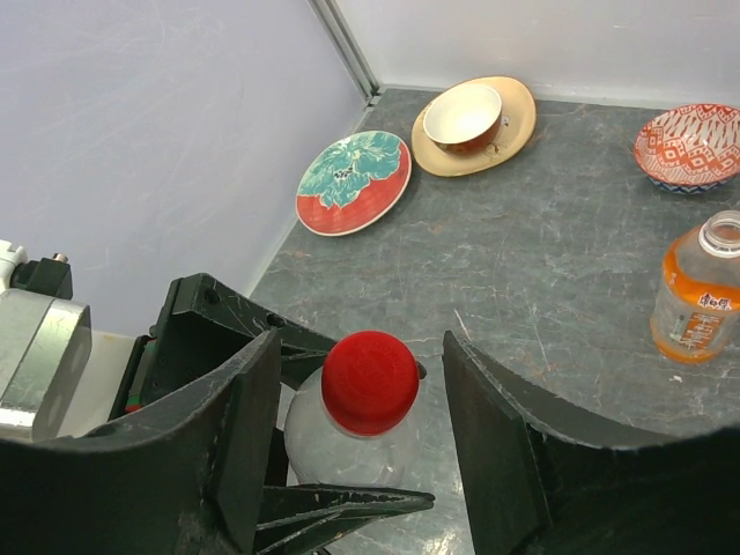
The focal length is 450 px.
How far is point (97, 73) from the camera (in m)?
0.570
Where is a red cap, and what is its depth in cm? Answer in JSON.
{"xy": [371, 372], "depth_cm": 13.6}
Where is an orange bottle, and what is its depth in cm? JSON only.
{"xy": [697, 303], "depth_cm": 34.4}
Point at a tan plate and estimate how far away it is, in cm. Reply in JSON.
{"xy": [520, 112], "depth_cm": 68.0}
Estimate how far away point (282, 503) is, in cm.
17.6
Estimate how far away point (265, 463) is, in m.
0.124
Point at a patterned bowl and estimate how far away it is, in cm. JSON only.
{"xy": [687, 149], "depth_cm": 54.9}
